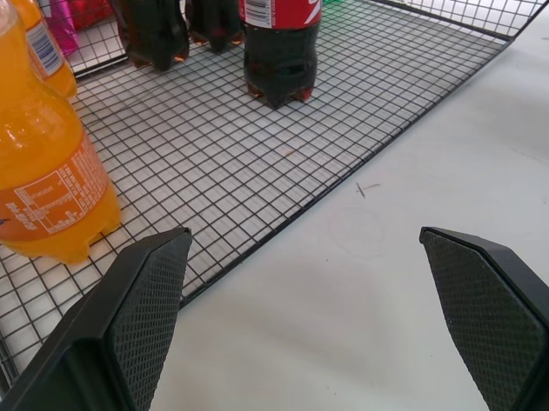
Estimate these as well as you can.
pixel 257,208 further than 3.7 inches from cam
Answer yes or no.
Yes.

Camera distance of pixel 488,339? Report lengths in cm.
7.3 centimeters.

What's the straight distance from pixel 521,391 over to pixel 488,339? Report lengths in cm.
1.1 centimeters.

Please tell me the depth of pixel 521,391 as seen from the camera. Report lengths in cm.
6.3 centimeters.

